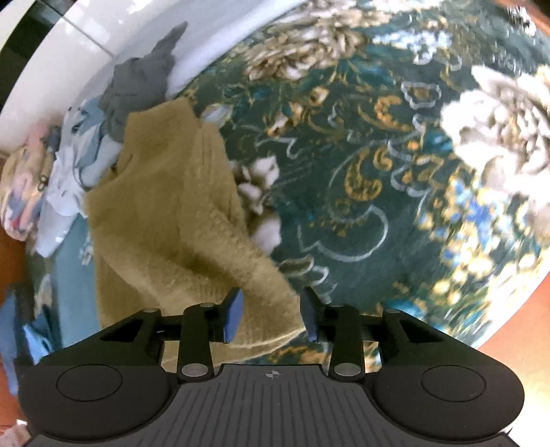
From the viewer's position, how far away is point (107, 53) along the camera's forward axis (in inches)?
43.92

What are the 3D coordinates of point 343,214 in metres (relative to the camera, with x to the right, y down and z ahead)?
(0.073, -0.022, 0.259)

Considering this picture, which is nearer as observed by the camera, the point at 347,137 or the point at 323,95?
the point at 347,137

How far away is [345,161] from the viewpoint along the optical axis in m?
0.272

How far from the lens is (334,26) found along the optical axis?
352mm

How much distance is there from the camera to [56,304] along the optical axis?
0.554m

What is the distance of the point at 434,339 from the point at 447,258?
0.582 feet

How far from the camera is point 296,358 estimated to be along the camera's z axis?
240mm

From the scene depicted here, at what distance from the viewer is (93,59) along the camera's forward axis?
3.540ft

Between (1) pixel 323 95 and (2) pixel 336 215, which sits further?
(1) pixel 323 95

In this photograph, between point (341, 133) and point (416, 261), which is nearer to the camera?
point (416, 261)

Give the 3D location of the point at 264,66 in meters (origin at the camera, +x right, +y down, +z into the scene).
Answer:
(-0.014, -0.302, 0.390)

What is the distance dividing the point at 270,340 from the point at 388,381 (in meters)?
0.165

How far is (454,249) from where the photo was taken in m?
0.201

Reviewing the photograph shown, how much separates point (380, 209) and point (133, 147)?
0.462 m

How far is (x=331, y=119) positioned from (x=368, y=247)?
167 millimetres

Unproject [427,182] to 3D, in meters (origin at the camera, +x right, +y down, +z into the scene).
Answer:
(0.159, -0.055, 0.227)

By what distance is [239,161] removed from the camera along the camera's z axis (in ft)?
1.131

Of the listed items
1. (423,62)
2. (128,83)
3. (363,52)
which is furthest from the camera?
(128,83)

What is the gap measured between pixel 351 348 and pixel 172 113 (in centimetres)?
49.1

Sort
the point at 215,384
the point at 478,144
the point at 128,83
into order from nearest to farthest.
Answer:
the point at 215,384
the point at 478,144
the point at 128,83

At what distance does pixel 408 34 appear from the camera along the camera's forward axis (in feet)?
0.908

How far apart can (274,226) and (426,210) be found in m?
0.165
